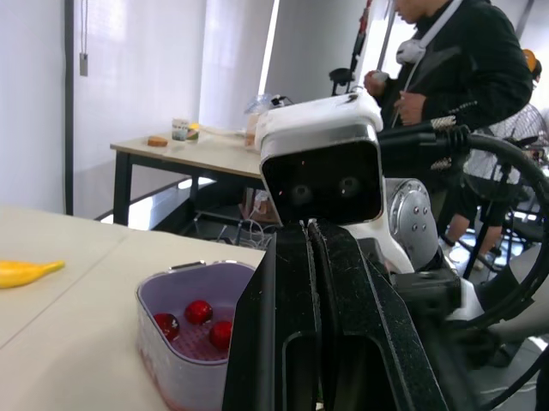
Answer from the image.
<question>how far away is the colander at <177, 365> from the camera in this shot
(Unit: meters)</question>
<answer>0.283 meters</answer>
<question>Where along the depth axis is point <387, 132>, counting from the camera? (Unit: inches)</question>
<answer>5.1 inches</answer>
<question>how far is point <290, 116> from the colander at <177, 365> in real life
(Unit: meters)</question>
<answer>0.246 meters</answer>
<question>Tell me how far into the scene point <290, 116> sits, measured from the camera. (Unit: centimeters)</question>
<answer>12.9 centimeters</answer>
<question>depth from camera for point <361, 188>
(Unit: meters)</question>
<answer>0.127 meters</answer>
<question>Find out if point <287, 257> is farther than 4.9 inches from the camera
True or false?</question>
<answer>False</answer>
